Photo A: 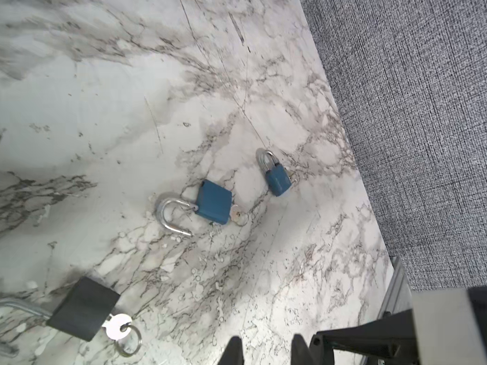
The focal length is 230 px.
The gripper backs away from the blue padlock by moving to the left.
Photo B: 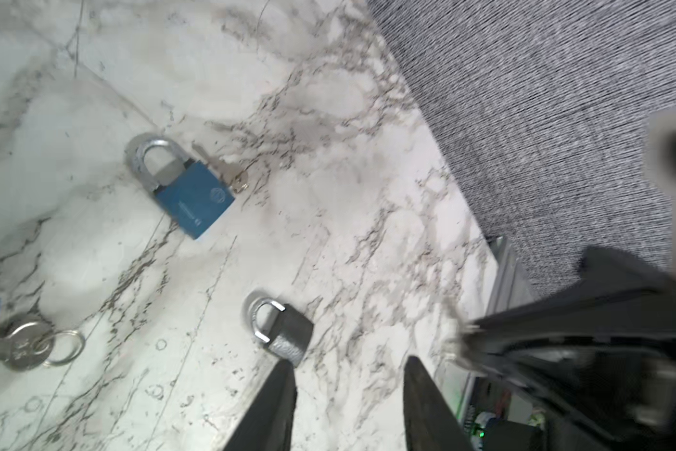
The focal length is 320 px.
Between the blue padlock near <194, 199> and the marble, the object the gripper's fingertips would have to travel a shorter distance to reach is the blue padlock.
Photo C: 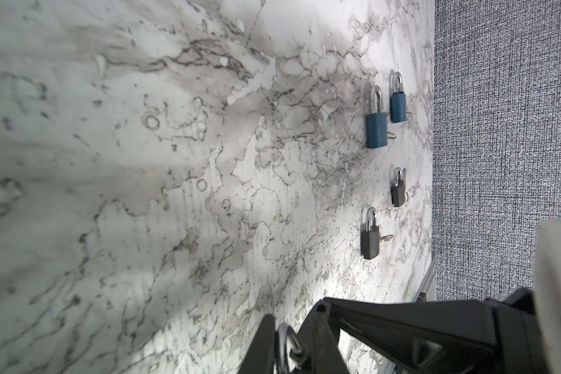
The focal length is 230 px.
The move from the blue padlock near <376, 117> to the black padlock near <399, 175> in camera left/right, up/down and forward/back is 0.066 m right, 0.050 m down and 0.092 m forward.
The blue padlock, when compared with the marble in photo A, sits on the right.
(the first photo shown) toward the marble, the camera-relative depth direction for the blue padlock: closer
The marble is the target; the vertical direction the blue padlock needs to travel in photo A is up.
